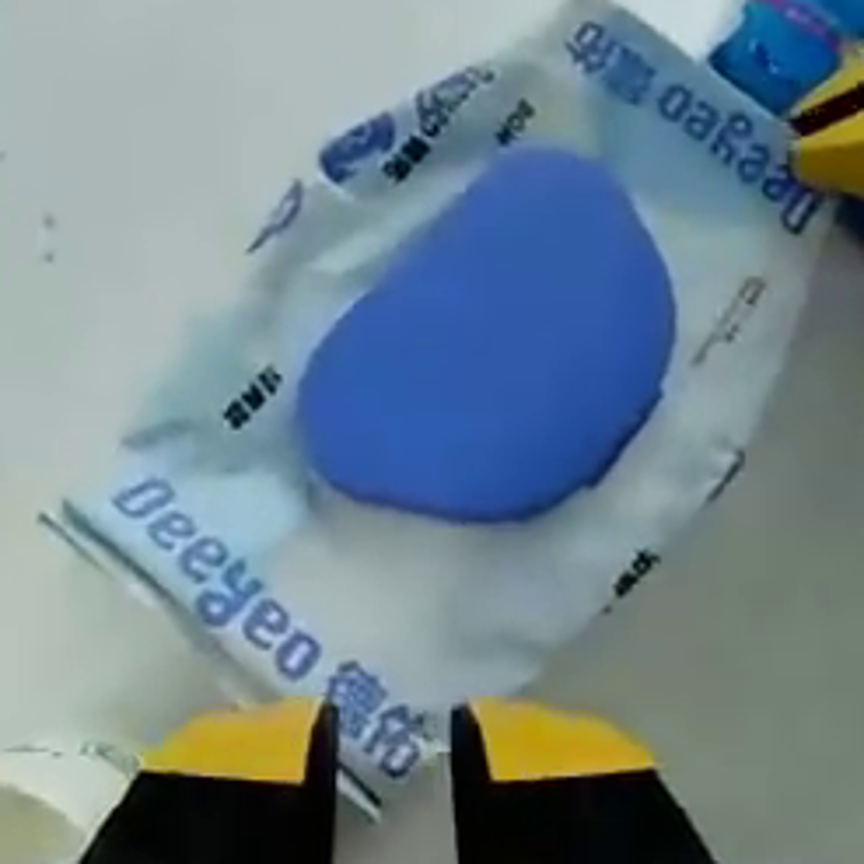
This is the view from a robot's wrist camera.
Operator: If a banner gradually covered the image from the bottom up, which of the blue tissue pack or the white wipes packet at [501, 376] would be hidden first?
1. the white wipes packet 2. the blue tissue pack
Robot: 1. the white wipes packet
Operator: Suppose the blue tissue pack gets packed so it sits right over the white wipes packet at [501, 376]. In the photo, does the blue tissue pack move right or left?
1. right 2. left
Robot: 2. left
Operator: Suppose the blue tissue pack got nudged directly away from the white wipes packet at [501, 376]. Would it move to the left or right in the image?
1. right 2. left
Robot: 1. right
